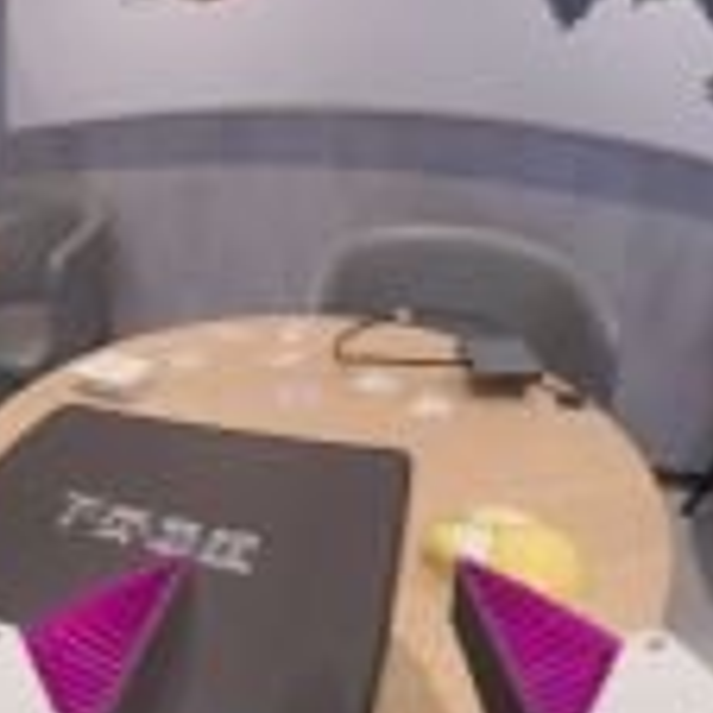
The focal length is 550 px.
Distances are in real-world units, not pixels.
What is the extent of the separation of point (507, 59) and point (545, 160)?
278 millimetres

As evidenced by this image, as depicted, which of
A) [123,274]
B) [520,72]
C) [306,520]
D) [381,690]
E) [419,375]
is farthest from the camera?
[123,274]

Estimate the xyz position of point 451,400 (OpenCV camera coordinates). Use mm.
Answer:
(85, 39, 488)

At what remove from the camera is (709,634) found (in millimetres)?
1093

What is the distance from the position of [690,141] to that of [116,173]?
1661mm

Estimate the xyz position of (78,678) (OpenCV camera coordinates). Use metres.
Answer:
(-0.054, 0.064, 0.086)

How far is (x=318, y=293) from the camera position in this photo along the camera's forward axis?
101.0 centimetres

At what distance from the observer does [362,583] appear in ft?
0.925

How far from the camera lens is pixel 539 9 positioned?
3.612ft

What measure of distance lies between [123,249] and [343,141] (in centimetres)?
80.5

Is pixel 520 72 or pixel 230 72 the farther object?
pixel 230 72

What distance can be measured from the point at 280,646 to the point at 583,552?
199 mm

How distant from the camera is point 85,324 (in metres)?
1.505

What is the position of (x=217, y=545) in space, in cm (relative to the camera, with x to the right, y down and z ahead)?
(-8.0, 11.0, 30.0)

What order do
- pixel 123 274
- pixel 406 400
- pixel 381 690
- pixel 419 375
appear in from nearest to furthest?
pixel 381 690 → pixel 406 400 → pixel 419 375 → pixel 123 274

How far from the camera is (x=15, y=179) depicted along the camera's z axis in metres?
1.620

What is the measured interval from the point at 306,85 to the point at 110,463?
1.235 m

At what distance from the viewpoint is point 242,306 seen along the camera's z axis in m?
1.668

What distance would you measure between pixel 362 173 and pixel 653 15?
2.991 ft

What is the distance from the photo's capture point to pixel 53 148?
1537 millimetres

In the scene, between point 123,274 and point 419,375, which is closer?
point 419,375

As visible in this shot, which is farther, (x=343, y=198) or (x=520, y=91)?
(x=343, y=198)

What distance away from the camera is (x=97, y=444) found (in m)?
0.383
